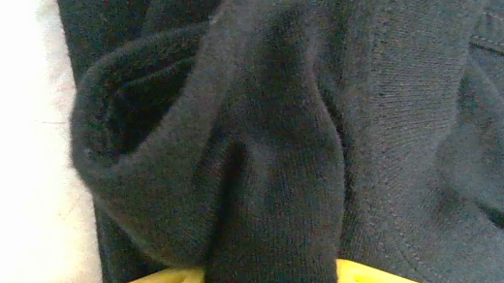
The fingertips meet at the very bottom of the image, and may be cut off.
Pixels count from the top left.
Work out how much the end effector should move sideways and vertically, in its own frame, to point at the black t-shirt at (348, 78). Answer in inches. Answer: 0.7 inches right / 1.8 inches up.
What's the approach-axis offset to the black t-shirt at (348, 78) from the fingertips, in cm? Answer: Approximately 1.4 centimeters.
